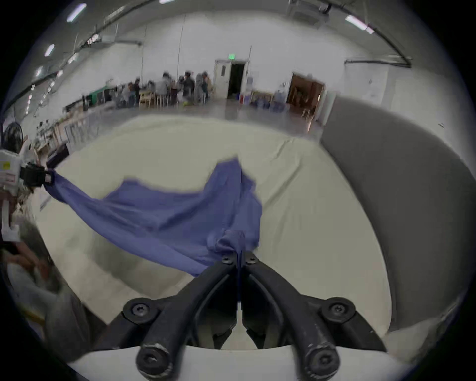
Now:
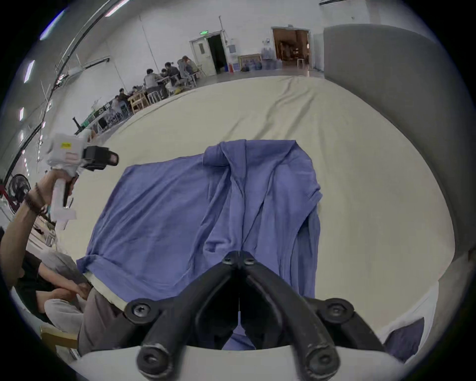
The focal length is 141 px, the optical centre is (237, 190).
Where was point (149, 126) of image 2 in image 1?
[145, 146]
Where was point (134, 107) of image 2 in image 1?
[141, 101]
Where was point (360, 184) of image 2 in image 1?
[298, 274]
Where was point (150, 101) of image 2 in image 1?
[158, 103]
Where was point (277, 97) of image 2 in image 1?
[265, 163]
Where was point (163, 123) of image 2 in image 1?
[158, 150]
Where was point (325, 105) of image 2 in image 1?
[305, 183]
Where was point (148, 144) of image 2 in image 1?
[139, 171]
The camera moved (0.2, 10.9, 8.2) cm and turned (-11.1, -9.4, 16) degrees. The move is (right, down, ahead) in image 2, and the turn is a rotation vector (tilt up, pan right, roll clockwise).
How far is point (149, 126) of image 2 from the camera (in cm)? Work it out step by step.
Match in image 1: (145, 146)
Lens distortion: too large to triangulate
Estimated depth: about 62.6 cm
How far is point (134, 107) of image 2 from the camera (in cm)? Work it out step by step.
Match in image 1: (141, 101)
Lens distortion: too large to triangulate
Estimated depth: about 366.1 cm
